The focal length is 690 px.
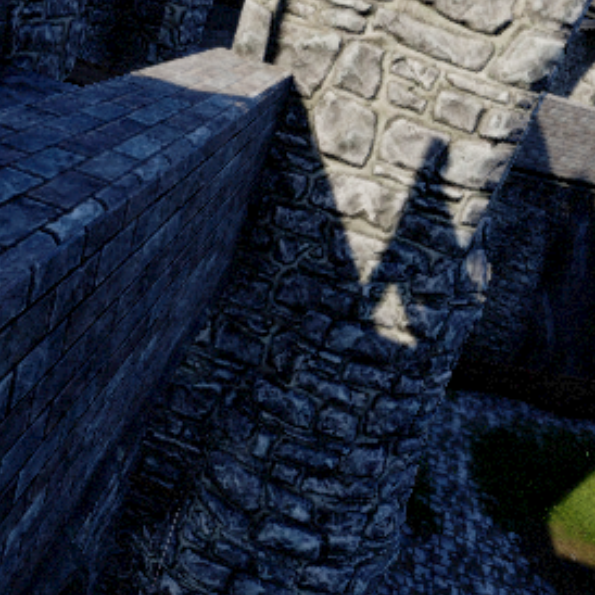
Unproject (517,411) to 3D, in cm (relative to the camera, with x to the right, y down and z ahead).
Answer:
(789, 417, 2668)

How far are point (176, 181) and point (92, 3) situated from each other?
12.1 metres

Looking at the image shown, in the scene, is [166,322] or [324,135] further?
[324,135]

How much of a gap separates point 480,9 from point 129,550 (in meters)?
9.61

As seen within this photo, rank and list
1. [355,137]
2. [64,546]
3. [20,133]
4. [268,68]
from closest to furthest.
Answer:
[20,133] < [64,546] < [268,68] < [355,137]

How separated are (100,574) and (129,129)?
9444mm

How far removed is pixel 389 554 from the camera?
35.7 feet

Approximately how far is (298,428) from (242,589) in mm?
2727

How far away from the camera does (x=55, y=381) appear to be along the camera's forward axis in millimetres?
3061

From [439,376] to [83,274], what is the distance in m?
7.46

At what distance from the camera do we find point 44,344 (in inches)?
107

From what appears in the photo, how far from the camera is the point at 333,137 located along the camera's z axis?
842 centimetres

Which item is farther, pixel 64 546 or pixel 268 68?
pixel 268 68

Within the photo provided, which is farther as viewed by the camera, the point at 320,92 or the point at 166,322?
the point at 320,92

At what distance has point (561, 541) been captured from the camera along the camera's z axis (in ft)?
68.4

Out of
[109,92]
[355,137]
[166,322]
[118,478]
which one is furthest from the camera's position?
[118,478]

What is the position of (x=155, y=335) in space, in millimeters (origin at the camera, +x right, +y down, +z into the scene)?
(-1110, 288, 5213)

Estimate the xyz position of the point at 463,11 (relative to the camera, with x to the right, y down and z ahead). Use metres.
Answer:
(1.74, -3.10, 7.73)

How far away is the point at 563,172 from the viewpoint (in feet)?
89.2

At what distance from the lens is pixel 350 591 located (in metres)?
10.5

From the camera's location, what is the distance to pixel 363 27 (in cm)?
790

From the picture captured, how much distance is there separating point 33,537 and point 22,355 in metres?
1.69

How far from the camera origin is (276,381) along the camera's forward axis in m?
9.76
